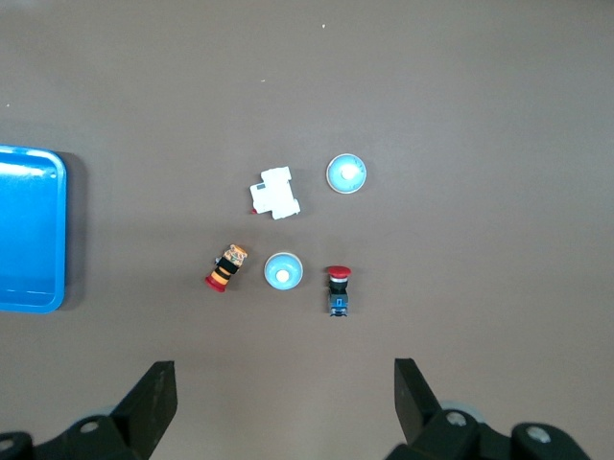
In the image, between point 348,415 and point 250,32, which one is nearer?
point 250,32

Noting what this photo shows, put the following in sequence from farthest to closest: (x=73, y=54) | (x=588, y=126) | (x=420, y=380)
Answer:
(x=588, y=126) → (x=73, y=54) → (x=420, y=380)

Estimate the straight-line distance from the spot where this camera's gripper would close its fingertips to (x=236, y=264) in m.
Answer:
0.448

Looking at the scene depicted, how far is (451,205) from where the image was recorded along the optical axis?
625mm

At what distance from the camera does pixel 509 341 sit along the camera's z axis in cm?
66.0

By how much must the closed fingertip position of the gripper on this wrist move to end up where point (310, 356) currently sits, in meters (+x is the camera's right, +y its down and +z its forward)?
(0.013, 0.161, 0.489)

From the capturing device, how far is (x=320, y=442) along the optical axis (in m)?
0.675

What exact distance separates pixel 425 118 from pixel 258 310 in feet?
1.400

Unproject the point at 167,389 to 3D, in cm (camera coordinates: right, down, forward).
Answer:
(-5.4, 6.1, 14.1)

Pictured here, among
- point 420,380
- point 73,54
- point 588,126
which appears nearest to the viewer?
point 420,380

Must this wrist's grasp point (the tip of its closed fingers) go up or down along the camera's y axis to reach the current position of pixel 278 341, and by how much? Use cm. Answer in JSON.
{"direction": "down", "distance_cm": 13.3}

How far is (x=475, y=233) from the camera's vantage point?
0.632 meters

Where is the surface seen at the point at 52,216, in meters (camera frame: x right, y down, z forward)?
(-0.422, -0.025, 0.605)

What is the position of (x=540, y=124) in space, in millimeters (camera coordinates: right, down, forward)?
(385, -179, 612)

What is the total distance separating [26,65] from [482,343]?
0.886 m

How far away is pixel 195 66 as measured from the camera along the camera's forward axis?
58.5 cm

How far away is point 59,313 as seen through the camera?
62.9 centimetres

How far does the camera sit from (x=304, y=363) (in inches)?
25.75

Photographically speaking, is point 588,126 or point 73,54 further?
point 588,126

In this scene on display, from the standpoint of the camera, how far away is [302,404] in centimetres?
66.4

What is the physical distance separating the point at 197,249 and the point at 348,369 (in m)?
0.338

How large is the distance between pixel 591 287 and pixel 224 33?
2.487 feet

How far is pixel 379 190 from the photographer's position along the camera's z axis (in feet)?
2.030

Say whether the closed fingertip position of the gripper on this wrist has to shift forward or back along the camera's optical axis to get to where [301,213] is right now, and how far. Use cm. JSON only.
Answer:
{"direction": "forward", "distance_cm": 45.6}

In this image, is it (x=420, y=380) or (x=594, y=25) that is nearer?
(x=420, y=380)

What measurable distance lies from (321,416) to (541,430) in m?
0.640

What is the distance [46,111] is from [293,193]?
414 millimetres
